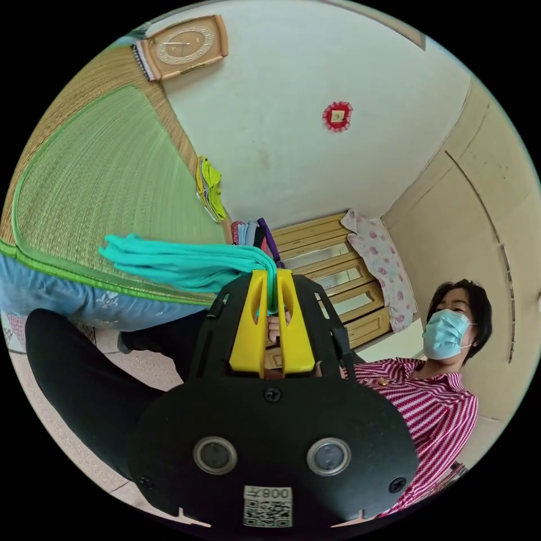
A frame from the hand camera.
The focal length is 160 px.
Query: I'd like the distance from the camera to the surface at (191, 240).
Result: 57.6cm.
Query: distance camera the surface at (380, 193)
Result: 176.4cm.
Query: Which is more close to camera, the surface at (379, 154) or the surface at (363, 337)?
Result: The surface at (379, 154).
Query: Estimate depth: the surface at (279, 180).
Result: 125.1cm.
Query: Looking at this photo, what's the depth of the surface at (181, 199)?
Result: 54.1cm.
